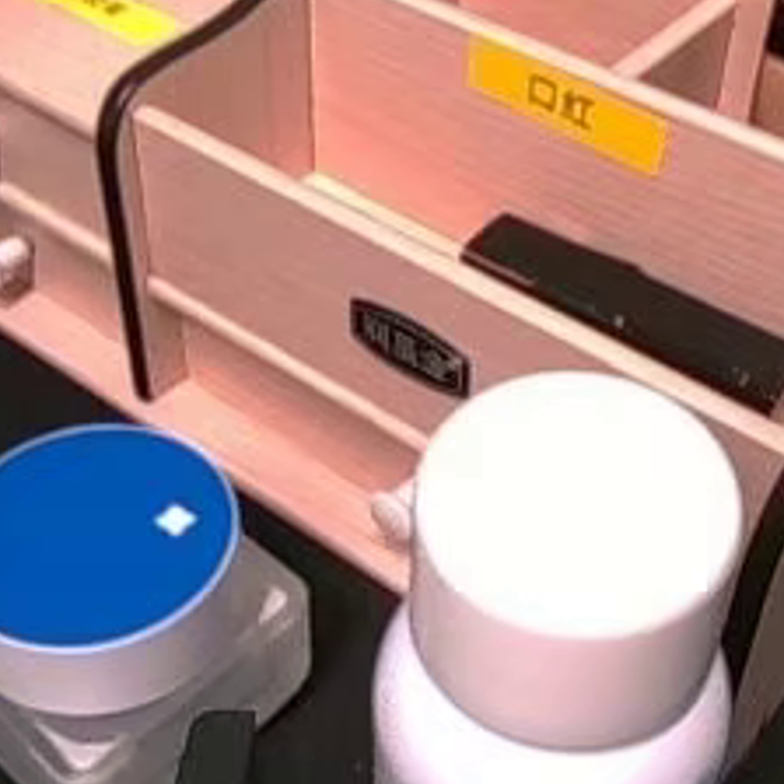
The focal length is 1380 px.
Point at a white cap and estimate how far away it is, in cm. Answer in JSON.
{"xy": [572, 495], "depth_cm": 14.6}
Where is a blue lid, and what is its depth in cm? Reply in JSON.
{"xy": [89, 537], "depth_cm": 25.0}
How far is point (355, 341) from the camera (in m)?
0.286
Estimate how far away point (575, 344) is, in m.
0.243
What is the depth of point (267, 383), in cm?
32.3
